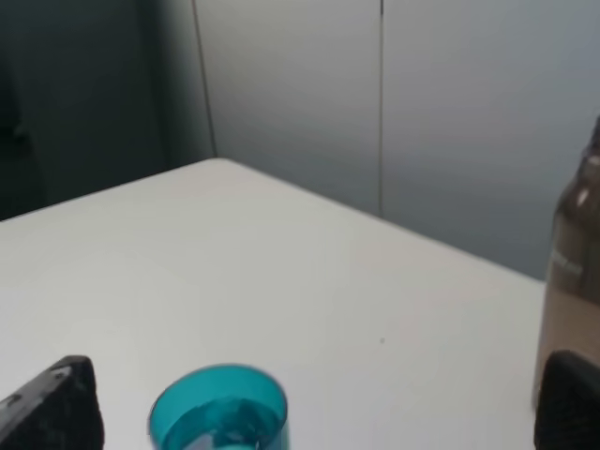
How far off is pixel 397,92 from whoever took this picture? The estimated depth of pixel 397,92 from the camera is 71.7 cm.
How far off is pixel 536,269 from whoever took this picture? The estimated depth of pixel 536,269 from the camera is 66.3 cm.
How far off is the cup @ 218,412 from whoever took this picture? The estimated depth of the cup @ 218,412 from the camera is 32.3 cm.
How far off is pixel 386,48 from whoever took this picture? The estimated depth of pixel 386,48 from the camera is 70.2 cm.
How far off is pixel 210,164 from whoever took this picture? The estimated depth of pixel 210,164 from the camera is 78.4 cm.
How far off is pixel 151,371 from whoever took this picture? The estimated depth of pixel 151,371 from the camera is 43.6 cm.
